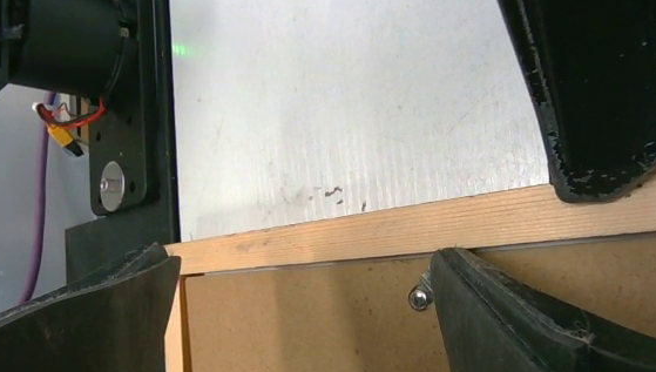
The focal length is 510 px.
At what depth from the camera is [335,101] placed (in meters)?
0.207

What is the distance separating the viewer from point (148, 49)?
291 mm

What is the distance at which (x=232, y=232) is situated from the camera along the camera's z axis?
0.243m

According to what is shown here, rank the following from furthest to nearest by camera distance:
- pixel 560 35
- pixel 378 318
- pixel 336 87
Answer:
pixel 336 87 > pixel 378 318 > pixel 560 35

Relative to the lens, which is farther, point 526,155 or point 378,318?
point 378,318

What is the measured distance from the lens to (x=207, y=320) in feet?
0.768

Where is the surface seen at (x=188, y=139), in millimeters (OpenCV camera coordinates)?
(-75, -25, 273)

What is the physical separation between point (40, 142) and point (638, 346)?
413 mm

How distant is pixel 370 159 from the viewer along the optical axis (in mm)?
193

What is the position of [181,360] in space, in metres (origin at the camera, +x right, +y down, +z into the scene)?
(-0.070, 0.083, 0.238)

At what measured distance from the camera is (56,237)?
1.233 ft

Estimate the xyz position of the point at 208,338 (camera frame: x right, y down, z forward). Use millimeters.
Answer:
(-56, 71, 233)

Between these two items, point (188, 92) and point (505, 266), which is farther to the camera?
point (188, 92)

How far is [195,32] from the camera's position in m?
0.275

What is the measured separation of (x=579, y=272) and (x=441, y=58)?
0.082 metres

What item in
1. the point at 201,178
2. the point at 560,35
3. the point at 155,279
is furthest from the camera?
the point at 201,178

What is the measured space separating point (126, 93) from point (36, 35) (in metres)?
0.055

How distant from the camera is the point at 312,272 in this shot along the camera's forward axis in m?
0.197

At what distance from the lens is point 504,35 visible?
163 millimetres

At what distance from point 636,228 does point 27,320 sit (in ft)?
0.437

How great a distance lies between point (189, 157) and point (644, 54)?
221 mm

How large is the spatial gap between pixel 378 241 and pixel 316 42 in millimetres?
91
